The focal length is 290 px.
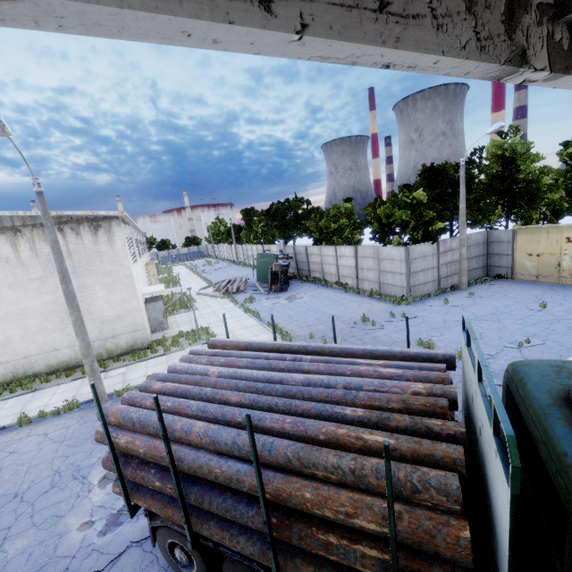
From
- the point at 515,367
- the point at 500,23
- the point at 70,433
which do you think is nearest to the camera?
the point at 500,23

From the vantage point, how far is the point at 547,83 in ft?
12.7

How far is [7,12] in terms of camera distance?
5.34 feet

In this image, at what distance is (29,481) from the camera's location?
8.32 meters

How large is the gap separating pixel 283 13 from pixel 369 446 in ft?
13.6

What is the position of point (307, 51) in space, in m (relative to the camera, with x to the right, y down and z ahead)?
(0.18, -1.96, 2.39)

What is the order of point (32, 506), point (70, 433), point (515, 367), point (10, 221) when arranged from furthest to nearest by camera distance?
point (10, 221) > point (70, 433) > point (32, 506) > point (515, 367)

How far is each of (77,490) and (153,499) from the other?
5.05 meters

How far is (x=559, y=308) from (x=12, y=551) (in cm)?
2287

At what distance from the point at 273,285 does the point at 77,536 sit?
858 inches

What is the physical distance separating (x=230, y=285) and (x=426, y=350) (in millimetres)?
26616

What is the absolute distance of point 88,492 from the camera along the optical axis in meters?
7.63

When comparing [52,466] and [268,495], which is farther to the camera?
[52,466]

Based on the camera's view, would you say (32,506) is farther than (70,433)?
No

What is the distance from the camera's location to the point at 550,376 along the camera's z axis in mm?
3930

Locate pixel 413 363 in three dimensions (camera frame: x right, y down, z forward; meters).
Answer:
(2.17, 1.32, 4.87)

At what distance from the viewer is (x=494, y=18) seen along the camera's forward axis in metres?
2.99

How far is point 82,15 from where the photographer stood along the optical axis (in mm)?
1722

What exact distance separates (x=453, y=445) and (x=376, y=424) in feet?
2.86

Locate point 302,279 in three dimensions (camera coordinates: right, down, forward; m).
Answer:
(1.84, -0.75, 31.91)

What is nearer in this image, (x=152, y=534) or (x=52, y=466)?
(x=152, y=534)

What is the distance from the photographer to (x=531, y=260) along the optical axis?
20.3 meters

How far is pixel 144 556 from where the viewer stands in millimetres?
5891
